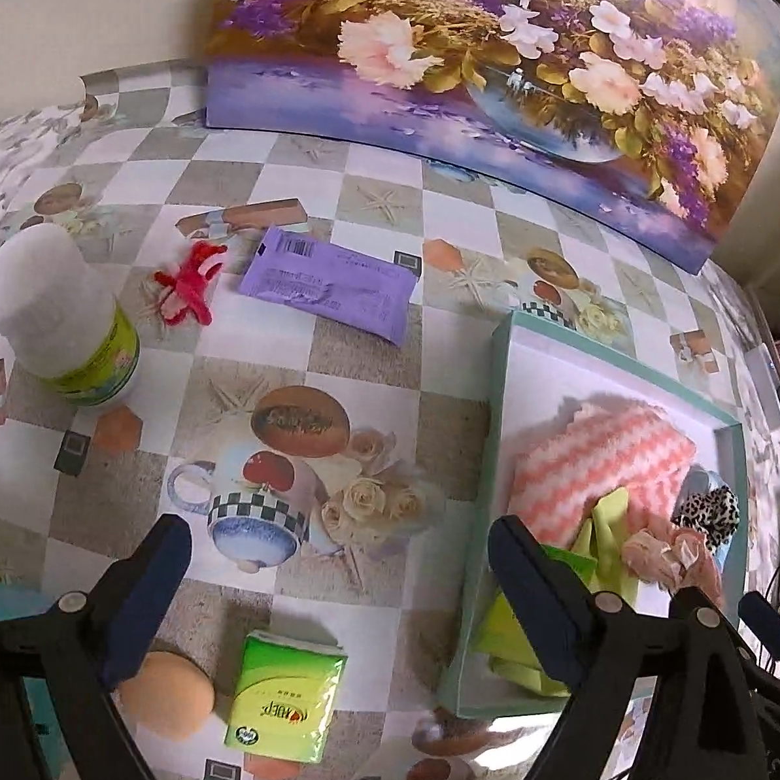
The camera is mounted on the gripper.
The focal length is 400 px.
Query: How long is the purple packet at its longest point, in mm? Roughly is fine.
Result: 102 mm
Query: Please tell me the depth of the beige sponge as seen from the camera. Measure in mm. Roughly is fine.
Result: 147 mm
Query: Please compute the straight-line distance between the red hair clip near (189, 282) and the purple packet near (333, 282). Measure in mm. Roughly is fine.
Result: 86 mm
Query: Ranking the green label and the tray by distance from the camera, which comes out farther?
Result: the tray
